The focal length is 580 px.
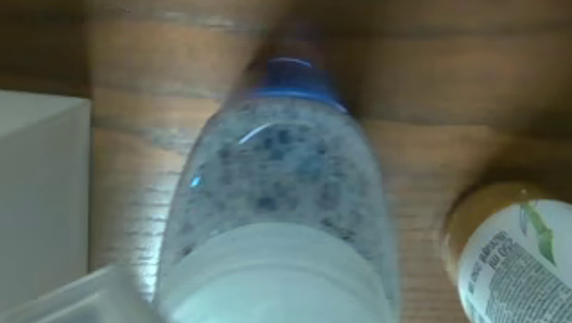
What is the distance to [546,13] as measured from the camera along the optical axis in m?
0.198

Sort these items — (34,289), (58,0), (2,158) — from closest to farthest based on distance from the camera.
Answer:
(2,158) → (34,289) → (58,0)

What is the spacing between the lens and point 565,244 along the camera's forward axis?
151mm

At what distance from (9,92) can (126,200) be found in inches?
2.19

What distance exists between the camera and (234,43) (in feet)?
0.655

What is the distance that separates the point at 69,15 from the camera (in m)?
0.197

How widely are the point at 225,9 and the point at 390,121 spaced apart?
0.226 ft

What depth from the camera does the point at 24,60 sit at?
20.1cm

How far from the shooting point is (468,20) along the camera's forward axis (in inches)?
7.81

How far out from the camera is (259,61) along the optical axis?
201 millimetres

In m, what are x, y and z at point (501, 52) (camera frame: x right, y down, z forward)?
(0.073, -0.037, 0.201)

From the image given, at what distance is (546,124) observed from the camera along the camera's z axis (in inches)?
8.13

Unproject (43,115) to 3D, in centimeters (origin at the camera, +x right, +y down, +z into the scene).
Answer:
(-7.2, -1.3, 16.8)

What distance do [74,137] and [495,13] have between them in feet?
0.482

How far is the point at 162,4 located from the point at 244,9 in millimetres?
28

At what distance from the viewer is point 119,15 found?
0.198 metres

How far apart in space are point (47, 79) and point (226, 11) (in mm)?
68

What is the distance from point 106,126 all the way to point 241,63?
2.11 inches

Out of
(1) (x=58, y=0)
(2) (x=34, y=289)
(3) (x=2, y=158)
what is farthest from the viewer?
(1) (x=58, y=0)

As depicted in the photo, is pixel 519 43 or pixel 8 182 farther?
pixel 519 43

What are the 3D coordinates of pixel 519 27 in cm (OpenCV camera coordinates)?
(7.8, -4.5, 19.9)

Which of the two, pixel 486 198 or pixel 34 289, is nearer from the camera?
pixel 34 289

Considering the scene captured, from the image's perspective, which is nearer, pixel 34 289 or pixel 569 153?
pixel 34 289
